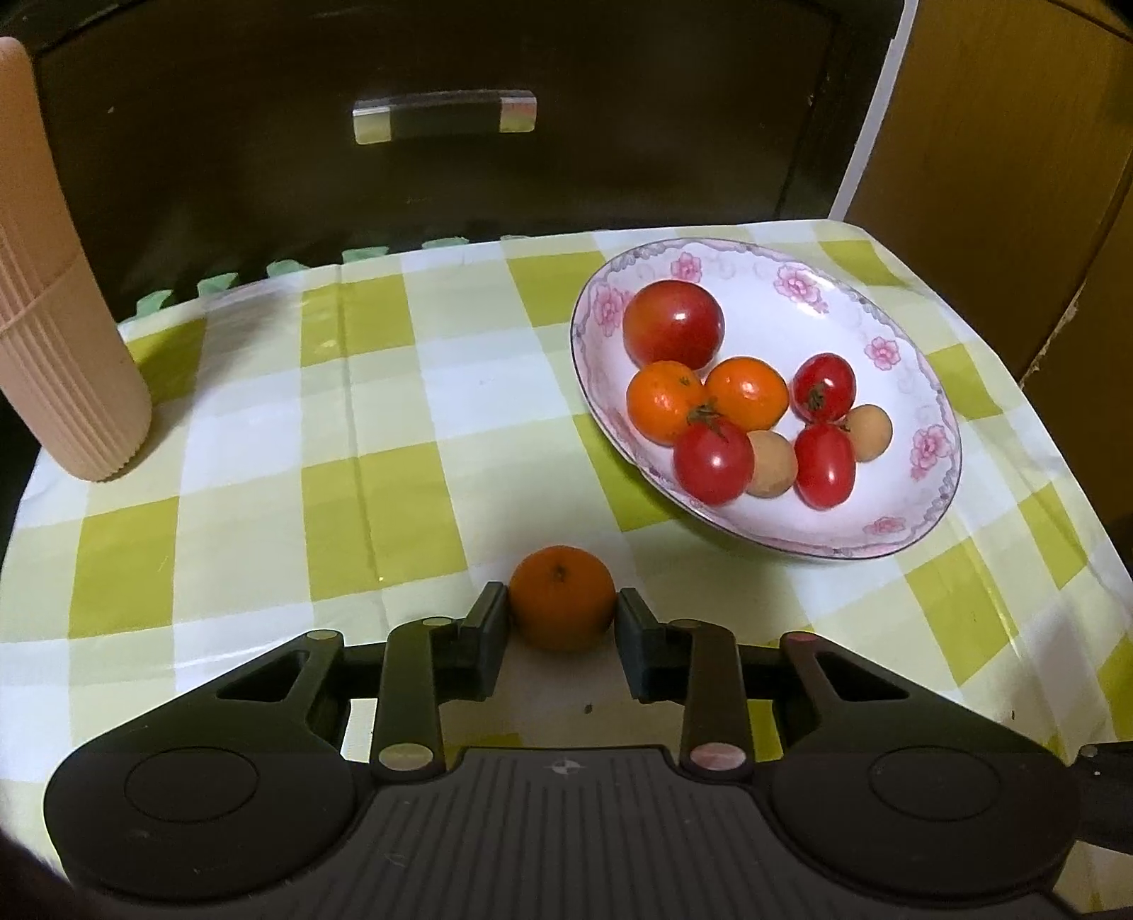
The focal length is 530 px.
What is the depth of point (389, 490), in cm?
18.7
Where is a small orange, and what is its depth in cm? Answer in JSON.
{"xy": [561, 595], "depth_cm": 13.5}
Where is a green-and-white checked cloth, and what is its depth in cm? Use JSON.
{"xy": [354, 461], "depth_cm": 19.2}
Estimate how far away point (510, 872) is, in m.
0.04
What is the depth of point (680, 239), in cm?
24.4
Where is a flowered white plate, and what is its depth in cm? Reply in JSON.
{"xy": [913, 367], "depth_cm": 22.0}
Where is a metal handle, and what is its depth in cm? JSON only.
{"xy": [443, 117], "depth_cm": 20.5}
